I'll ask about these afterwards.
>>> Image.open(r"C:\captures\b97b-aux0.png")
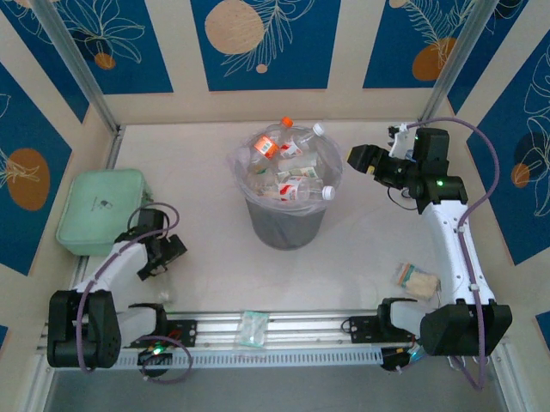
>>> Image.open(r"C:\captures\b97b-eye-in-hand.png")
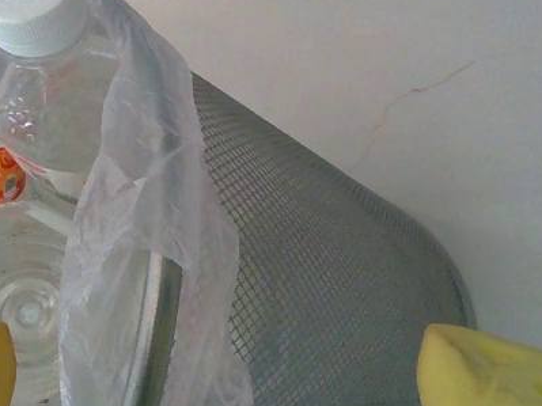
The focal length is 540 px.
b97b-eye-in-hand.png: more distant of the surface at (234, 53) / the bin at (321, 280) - the surface at (234, 53)
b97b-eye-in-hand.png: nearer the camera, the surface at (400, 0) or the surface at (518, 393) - the surface at (518, 393)
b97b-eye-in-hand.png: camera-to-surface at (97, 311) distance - 11.3 cm
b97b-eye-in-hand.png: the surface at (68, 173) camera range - 20.1 cm
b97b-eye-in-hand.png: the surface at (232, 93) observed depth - 54.4 cm
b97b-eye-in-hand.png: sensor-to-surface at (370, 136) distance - 43.3 cm
